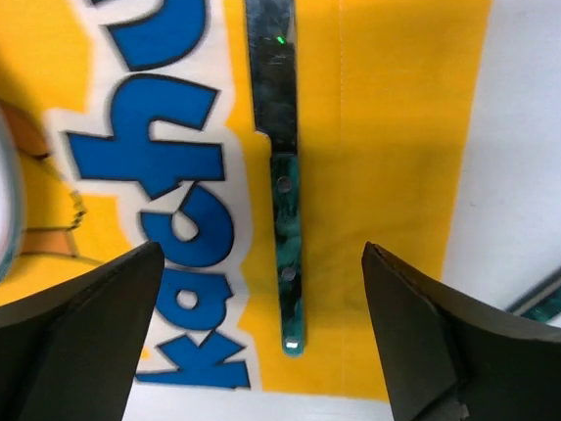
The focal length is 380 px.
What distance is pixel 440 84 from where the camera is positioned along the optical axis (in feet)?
0.46

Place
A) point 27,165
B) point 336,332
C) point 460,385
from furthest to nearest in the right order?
point 336,332
point 27,165
point 460,385

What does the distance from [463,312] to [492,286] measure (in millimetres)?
116

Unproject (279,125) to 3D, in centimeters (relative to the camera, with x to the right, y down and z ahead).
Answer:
(0.0, -3.4, 15.2)

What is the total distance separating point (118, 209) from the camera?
7.04 inches

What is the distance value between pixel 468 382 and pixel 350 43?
112mm

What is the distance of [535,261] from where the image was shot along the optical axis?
0.17 meters

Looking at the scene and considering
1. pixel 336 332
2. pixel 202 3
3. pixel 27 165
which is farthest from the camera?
pixel 336 332

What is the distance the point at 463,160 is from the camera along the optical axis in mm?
152

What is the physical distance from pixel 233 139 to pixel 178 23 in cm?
4.7

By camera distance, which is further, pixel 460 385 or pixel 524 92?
pixel 524 92

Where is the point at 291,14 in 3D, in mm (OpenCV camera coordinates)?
(4, -68, 132)

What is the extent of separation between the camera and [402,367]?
0.347 feet

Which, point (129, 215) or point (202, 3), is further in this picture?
point (129, 215)

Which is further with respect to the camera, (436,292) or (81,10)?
(81,10)

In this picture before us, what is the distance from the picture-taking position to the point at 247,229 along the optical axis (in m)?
0.18

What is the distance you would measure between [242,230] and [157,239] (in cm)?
4.3

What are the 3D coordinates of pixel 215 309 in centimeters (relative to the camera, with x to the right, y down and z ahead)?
(-3.5, 5.4, 20.6)

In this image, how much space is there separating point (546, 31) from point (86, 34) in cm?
16.2

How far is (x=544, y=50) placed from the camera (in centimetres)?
13.0

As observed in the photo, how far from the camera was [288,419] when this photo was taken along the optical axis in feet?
0.83

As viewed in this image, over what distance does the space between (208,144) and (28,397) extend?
0.359 ft

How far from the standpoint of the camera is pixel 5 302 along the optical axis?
0.729ft
